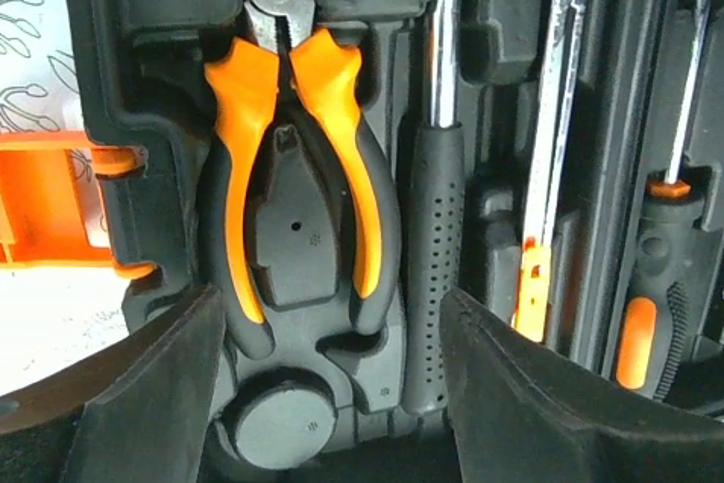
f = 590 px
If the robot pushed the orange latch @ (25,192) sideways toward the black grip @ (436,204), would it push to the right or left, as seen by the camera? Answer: Right.
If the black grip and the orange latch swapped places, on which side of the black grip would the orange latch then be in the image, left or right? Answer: Right.
